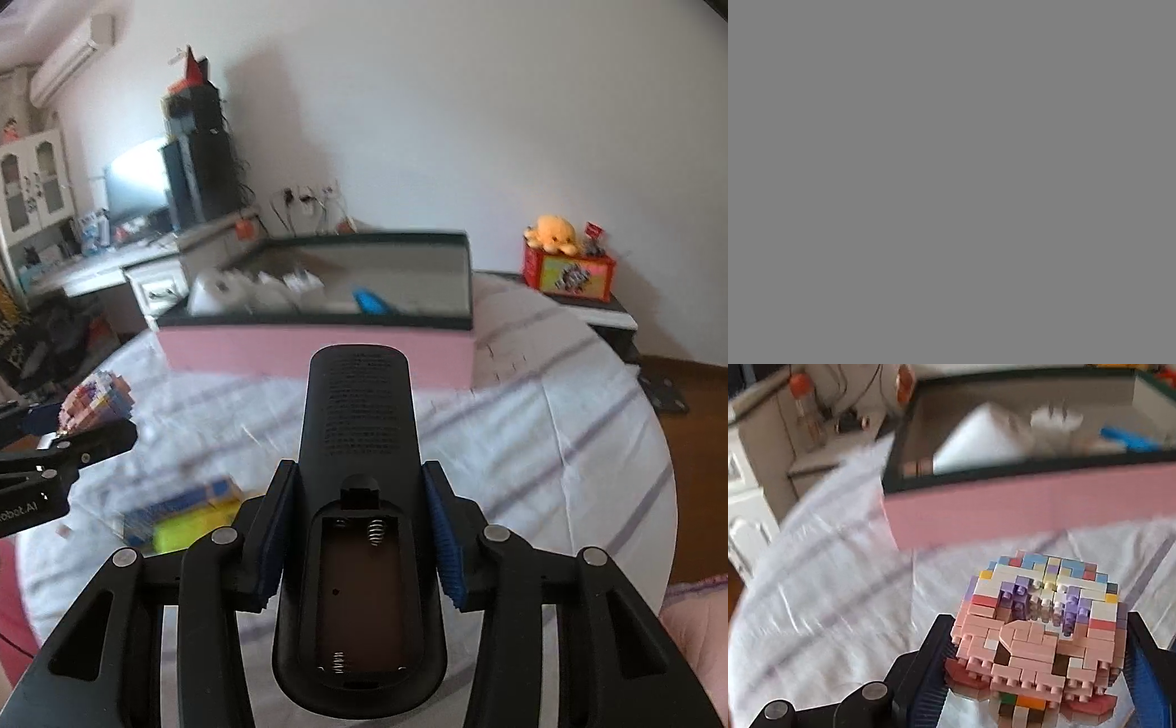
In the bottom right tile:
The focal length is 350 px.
When the pink box at (1066, 504) and the spot at (874, 418) are compared by distance to the camera, the closer is the pink box at (1066, 504).
The z-distance from the camera to the bed at (826, 612) is 212 mm.
The distance separating the pink box at (1066, 504) and the brick model at (1038, 630) is roughly 149 mm.
